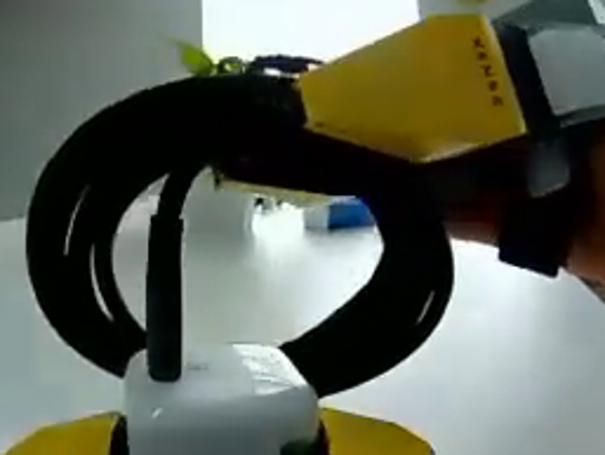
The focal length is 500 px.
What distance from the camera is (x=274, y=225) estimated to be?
40.93 inches

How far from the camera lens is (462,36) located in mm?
101

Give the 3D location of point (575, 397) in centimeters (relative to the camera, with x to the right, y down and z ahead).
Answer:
(18.7, 11.4, 28.6)

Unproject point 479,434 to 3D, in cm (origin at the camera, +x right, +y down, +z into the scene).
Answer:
(10.5, 11.8, 25.7)

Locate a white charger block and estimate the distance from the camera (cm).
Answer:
(222,446), 8.7 cm

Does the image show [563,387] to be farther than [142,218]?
No

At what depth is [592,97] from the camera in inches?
4.78

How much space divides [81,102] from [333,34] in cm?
138.9

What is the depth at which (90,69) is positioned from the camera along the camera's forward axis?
242.2 cm

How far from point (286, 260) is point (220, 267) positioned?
99 mm

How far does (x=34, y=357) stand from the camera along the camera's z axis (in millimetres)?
344

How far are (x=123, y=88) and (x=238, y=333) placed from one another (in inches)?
90.86

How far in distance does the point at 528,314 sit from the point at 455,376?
0.545 feet

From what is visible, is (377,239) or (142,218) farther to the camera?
(142,218)

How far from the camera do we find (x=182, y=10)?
2.31 m

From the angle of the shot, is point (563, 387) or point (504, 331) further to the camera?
point (504, 331)

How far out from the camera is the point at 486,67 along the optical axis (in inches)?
3.99

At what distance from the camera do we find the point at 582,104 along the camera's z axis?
0.12m
